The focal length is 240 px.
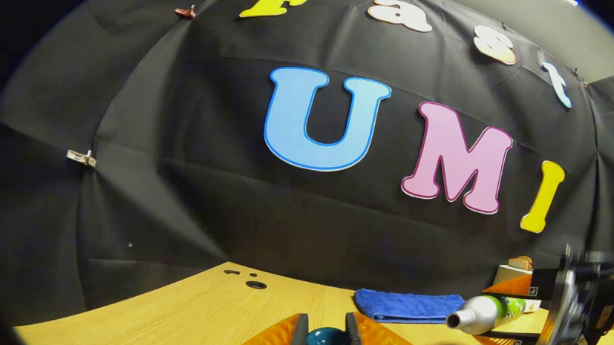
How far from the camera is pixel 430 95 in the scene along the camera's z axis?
0.618m

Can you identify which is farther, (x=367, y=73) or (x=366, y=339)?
(x=367, y=73)

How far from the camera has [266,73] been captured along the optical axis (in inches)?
24.88

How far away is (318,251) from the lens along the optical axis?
23.64 inches

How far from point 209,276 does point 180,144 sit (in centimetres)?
41.1

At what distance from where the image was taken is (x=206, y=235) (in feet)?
2.043

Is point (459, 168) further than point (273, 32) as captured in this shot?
No

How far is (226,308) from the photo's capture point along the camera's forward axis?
34.4 cm

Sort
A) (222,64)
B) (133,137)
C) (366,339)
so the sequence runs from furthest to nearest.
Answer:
(222,64)
(133,137)
(366,339)

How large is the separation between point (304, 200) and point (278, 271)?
245 mm

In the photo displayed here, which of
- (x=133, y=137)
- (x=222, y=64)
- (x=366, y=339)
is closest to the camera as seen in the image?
(x=366, y=339)

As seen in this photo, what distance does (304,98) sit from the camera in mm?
620

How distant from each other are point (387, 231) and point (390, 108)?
15.17 inches

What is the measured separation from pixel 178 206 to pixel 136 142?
9.87 inches

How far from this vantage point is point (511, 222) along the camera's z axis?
529 mm

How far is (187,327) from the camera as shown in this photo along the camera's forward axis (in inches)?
9.36

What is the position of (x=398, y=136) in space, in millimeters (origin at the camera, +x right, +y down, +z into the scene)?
(243, -118, 605)

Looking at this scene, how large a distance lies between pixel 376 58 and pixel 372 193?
0.475 metres

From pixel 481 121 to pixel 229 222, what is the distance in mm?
841

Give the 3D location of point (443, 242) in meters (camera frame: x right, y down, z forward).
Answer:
(0.384, 0.214, 0.560)

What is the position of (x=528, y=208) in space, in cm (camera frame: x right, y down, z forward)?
(72.1, 9.6, 51.9)

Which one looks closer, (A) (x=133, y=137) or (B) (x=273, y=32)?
(A) (x=133, y=137)

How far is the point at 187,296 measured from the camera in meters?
0.344
